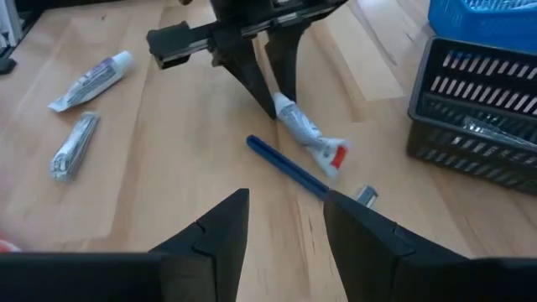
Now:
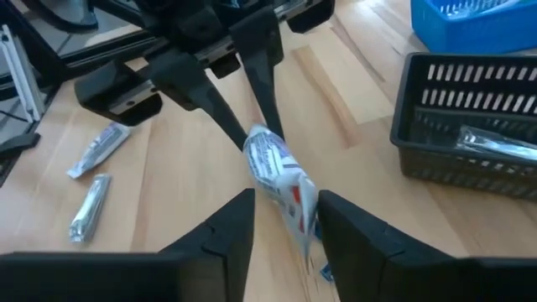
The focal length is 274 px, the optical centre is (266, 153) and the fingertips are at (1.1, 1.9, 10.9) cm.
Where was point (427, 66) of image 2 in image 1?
[446, 52]
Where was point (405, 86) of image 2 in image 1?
[425, 67]
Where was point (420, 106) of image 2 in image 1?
[429, 93]
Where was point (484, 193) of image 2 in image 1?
[479, 180]
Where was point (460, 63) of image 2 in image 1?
[478, 53]
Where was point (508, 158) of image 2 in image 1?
[517, 145]
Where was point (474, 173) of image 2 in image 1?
[477, 158]
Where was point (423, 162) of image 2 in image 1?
[432, 141]
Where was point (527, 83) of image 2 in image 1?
[534, 83]
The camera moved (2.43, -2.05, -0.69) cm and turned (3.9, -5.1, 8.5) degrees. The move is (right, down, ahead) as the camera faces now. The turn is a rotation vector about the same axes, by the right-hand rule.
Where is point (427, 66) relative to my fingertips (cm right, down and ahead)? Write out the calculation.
Match in image 1: (446, 52)
Lens distortion: small
With the camera's turn undone = (446, 52) rotated by (-3.9, 5.1, -8.5) degrees = (461, 39)
Disparity in x = 461 - 427 = 34 px
Pixels from centre = 461 - 266 = 195 px
Depth = (focal length * move right - pixels from centre * move ahead) / disparity = (274 * 2.43 - 195 * (-0.69)) / 34 = (665.82 - (-134.55)) / 34 = 800.37 / 34 = 23.5 cm
Right of the camera = (x - centre x) * depth / focal length = (427 - 266) * 23.5 / 274 = 13.8 cm
Down from the camera = (y - centre y) * depth / focal length = (66 - 153) * 23.5 / 274 = -7.5 cm
From the fingertips = (right, down, depth) - fingertips = (13.8, -7.5, 23.5) - (1.1, 1.9, 10.9) = (12.7, -9.4, 12.6) cm
Is that point where the fingertips would close? no
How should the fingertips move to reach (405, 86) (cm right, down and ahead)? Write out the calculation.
Match in image 1: (425, 67)
Lens distortion: small
With the camera's turn undone = (425, 67) rotated by (-3.9, 5.1, -8.5) degrees = (441, 58)
Disparity in x = 441 - 405 = 36 px
Pixels from centre = 441 - 266 = 175 px
Depth = (focal length * move right - pixels from centre * move ahead) / disparity = (274 * 2.43 - 175 * (-0.69)) / 36 = (665.82 - (-120.75)) / 36 = 786.57 / 36 = 21.8 cm
Right of the camera = (x - centre x) * depth / focal length = (405 - 266) * 21.8 / 274 = 11.1 cm
Down from the camera = (y - centre y) * depth / focal length = (86 - 153) * 21.8 / 274 = -5.3 cm
From the fingertips = (right, down, depth) - fingertips = (11.1, -5.3, 21.8) - (1.1, 1.9, 10.9) = (10.0, -7.2, 10.9) cm
Is that point where the fingertips would close? no
